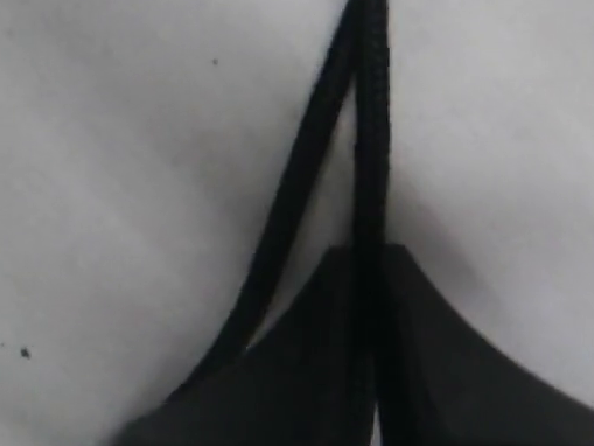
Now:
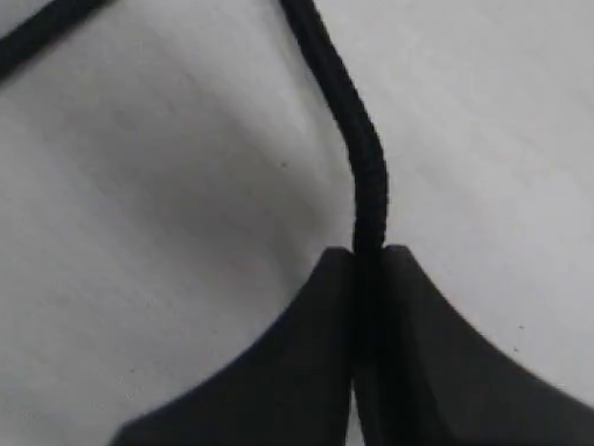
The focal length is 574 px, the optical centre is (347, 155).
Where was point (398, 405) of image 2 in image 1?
on the gripper
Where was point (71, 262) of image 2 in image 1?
[200, 284]
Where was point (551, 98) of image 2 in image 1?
out of view
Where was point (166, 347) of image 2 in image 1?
hidden
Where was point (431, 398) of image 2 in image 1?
on the gripper
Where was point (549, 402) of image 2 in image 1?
on the gripper
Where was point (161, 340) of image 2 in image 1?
hidden
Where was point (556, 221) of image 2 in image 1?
out of view
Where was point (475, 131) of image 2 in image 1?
out of view
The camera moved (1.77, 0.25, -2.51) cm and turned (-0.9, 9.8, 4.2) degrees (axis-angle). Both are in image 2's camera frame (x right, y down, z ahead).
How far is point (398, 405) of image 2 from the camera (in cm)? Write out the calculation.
Same point in image 1: it moves with the camera, so can't triangulate
Depth by eye ≈ 8.1 cm
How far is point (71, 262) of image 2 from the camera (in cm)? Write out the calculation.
Same point in image 1: (200, 284)
Lens distortion: small
Without the rotation = (200, 284) rotated by (0.9, -9.8, -4.2) degrees = (101, 297)
Shift in y = 297 - 262 = 35 px
Pixels from centre = 297 - 155 = 142 px
Depth = (focal length * move down - pixels from centre * move ahead) / shift = (574 * 0.25 - 142 * (-2.51)) / 35 = (143.5 - (-356.42)) / 35 = 499.92 / 35 = 14.3 cm
